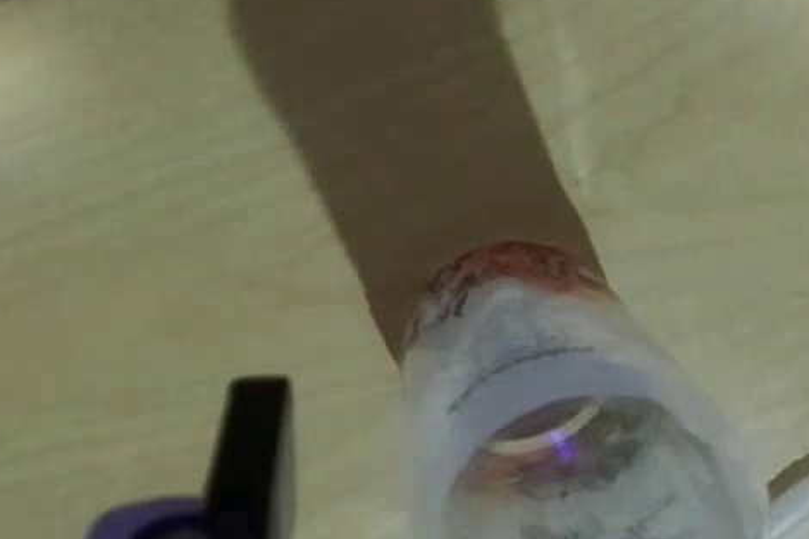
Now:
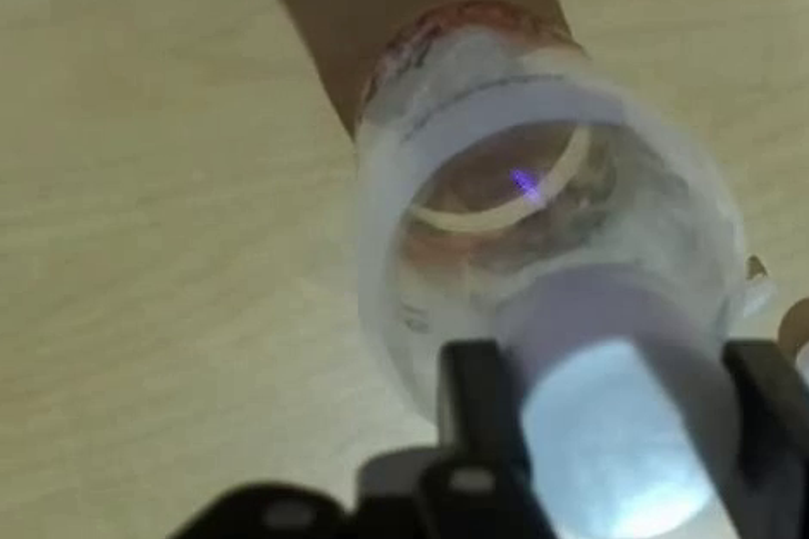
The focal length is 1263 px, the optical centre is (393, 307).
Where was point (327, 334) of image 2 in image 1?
[396, 536]
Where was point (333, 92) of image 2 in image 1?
[380, 319]
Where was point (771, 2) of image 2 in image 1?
[807, 214]
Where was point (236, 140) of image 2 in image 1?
[306, 358]
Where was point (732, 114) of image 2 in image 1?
[776, 319]
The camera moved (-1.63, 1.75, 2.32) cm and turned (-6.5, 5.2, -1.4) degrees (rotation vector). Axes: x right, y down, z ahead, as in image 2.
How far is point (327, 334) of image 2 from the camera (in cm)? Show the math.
Match in image 1: (396, 536)
Lens distortion: small
With the camera's turn undone = (396, 536) rotated by (6.5, -5.2, 1.4) degrees = (278, 390)
Parallax in y = 390 - 334 = 56 px
Pixels from centre = 390 - 307 = 83 px
Depth = (focal length * move down - pixels from centre * move ahead) / parallax = (1263 * 1.75 - 83 * 2.32) / 56 = (2210.25 - 192.56) / 56 = 2017.69 / 56 = 36.0 cm
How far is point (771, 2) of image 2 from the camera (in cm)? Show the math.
Match in image 1: (807, 214)
Lens distortion: small
With the camera's turn undone = (807, 214) rotated by (6.5, -5.2, 1.4) degrees = (692, 81)
Parallax in x = 692 - 771 = -79 px
Pixels from centre = 692 - 393 = 299 px
Depth = (focal length * move right - pixels from centre * move ahead) / parallax = (1263 * (-1.63) - 299 * 2.32) / (-79) = (-2058.69 - 693.68) / (-79) = -2752.37 / (-79) = 34.8 cm
